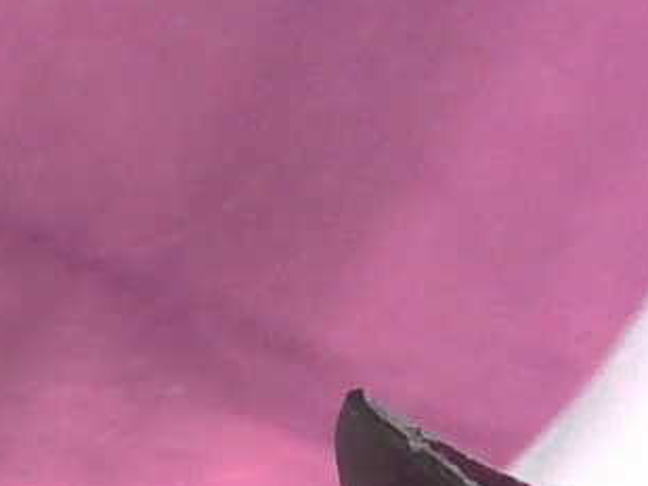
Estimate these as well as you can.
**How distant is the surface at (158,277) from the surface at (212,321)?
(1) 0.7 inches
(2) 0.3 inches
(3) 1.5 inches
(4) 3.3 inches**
(1) 0.7 inches

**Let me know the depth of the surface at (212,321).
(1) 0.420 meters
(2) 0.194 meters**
(2) 0.194 meters

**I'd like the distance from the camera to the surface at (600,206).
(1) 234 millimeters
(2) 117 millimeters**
(1) 234 millimeters

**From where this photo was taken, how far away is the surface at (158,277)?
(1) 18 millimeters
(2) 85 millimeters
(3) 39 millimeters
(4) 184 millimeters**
(4) 184 millimeters

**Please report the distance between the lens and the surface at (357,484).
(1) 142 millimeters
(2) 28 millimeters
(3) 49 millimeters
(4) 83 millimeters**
(1) 142 millimeters

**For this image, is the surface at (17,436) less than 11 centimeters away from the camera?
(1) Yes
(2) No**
(2) No

